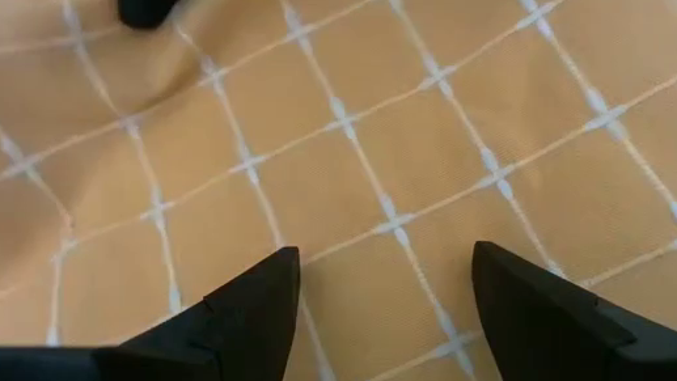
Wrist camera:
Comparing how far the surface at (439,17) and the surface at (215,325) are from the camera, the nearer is the surface at (215,325).
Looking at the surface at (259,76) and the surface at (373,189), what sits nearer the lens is the surface at (373,189).
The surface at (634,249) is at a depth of 116 mm.
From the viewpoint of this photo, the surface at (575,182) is 126 mm away.
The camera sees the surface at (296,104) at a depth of 157 mm.
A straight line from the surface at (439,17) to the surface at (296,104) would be 61 mm long.
